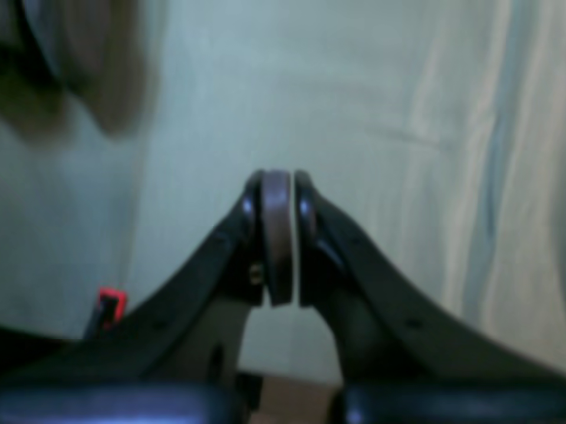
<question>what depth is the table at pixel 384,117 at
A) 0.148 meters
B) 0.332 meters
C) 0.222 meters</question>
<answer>C</answer>
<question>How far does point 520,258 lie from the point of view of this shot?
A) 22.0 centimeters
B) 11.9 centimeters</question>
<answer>A</answer>
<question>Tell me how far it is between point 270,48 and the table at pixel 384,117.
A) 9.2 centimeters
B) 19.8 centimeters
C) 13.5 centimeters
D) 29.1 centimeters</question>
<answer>A</answer>
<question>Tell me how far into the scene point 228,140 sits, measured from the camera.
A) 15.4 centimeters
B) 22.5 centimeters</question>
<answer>B</answer>
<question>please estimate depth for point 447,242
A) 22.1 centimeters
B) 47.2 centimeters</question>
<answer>A</answer>
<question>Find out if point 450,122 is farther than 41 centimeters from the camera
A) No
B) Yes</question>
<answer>A</answer>
